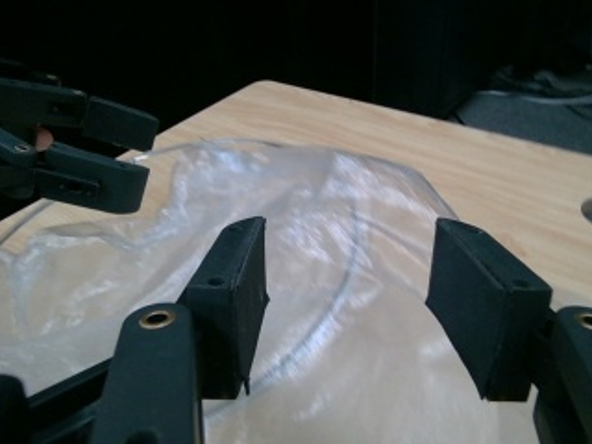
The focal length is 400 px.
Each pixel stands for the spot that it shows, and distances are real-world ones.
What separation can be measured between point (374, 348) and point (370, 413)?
4.6 cm

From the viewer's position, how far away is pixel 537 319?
0.069 meters

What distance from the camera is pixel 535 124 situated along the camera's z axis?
63.90 inches

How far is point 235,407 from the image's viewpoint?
27.2 cm

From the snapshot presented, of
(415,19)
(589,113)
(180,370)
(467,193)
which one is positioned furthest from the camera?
(589,113)

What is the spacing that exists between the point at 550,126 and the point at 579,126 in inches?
4.22

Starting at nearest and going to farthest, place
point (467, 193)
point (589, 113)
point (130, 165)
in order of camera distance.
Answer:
point (130, 165) → point (467, 193) → point (589, 113)

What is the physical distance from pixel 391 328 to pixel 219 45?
1257 millimetres

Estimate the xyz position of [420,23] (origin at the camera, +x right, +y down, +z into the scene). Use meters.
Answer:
(0.432, -0.687, 1.363)

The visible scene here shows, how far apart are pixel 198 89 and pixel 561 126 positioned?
1420mm

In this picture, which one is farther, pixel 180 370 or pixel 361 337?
pixel 361 337

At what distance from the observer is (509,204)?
1.237 ft

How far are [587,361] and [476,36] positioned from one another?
1798 mm

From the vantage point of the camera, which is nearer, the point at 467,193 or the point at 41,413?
the point at 41,413

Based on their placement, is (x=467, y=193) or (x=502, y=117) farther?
(x=502, y=117)

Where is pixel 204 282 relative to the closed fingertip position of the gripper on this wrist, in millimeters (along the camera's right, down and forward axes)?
(-30, 4, -40)

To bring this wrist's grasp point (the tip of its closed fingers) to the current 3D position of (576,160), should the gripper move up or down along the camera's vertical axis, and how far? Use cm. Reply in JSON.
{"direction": "up", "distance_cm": 7.2}

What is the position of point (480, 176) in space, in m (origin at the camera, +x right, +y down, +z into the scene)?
(0.194, -0.048, 0.414)

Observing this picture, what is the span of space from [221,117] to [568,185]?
46.7 centimetres

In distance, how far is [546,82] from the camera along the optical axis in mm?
1826

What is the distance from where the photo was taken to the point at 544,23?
168.7 cm

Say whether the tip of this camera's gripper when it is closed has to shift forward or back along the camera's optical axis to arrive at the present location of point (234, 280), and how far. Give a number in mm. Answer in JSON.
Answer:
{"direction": "back", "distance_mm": 39}

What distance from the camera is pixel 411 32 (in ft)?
4.571

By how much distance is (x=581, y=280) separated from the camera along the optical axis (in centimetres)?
30.0

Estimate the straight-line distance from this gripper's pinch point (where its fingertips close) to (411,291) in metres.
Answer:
0.223

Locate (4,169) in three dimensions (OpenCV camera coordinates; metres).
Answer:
(-0.111, -0.020, 0.158)

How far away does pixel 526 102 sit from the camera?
176.6 cm
